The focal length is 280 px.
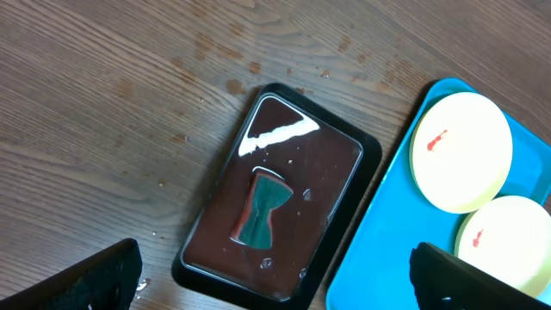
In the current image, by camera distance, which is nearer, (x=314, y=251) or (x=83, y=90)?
(x=83, y=90)

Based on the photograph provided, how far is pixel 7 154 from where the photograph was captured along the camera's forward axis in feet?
1.014

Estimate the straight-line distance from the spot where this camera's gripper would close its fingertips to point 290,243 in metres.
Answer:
0.310

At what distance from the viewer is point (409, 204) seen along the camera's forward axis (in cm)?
43.4

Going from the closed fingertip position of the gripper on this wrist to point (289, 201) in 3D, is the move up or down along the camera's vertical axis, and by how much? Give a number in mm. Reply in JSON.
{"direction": "down", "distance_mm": 29}

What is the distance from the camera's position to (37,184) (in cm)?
31.8

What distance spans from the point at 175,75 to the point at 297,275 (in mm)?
317

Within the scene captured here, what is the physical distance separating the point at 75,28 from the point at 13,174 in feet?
0.586

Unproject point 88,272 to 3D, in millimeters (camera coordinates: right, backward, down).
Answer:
(-47, -69, 29)

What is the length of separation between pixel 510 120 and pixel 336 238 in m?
0.356

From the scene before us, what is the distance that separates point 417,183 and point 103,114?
0.438m

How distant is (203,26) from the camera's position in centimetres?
34.7

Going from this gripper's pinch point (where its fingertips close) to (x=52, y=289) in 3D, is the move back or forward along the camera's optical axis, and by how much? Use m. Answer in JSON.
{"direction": "back", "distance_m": 0.035}

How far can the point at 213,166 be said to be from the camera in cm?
36.3

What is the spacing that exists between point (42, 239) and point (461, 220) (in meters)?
0.597

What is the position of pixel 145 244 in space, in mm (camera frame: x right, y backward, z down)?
(-165, -351, 113)

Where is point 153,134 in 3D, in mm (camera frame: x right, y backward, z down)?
(-152, -343, -26)

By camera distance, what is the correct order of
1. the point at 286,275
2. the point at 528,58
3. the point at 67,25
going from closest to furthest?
the point at 67,25 → the point at 286,275 → the point at 528,58

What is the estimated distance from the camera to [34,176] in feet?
1.039

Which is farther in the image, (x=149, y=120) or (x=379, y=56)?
(x=379, y=56)

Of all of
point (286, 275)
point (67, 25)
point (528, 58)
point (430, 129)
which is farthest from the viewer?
point (528, 58)

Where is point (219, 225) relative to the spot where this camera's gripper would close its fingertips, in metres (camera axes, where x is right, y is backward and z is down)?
(-0.074, -0.271, 0.057)

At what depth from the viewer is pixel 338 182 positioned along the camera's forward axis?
0.402 m

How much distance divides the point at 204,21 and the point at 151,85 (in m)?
0.103

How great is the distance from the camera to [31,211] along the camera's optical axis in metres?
0.319

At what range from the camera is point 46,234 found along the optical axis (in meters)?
0.324

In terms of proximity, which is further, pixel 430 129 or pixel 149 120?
pixel 430 129
